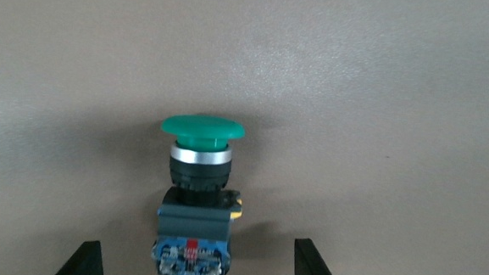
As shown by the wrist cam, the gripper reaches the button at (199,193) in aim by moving up.
